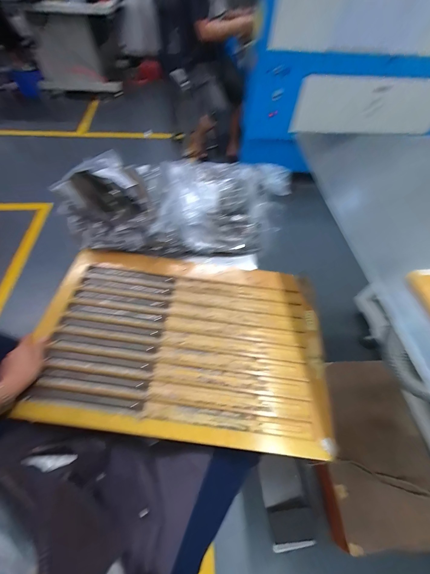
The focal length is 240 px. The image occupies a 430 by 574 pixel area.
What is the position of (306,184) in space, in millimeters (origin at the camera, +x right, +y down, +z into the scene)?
(501, -563, 1314)

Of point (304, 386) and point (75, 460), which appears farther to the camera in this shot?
point (304, 386)

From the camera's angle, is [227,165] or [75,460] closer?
[75,460]

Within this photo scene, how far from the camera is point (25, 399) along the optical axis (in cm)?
50.0

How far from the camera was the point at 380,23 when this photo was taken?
1296 mm

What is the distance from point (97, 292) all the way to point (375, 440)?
1116 mm

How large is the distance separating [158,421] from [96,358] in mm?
207

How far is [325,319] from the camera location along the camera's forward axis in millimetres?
1361

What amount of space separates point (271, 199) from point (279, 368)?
1.775 ft

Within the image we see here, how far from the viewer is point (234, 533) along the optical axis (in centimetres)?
108.3

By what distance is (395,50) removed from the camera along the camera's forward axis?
1373 millimetres

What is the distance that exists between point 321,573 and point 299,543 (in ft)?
0.967

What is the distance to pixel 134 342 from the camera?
0.580 metres

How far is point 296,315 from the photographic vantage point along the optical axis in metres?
0.631

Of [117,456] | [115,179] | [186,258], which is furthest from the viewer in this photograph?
[186,258]

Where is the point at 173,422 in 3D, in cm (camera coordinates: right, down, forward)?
(-8.5, 27.8, 49.0)

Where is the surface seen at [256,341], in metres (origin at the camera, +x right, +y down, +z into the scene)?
(0.104, 0.135, 0.596)

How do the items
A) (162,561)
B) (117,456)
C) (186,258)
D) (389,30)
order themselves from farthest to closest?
(389,30)
(186,258)
(117,456)
(162,561)

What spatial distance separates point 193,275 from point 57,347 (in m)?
0.376

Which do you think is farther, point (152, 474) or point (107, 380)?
point (107, 380)

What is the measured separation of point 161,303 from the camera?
25.08 inches

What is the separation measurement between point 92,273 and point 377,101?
2.109m

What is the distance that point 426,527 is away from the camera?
76.1 centimetres
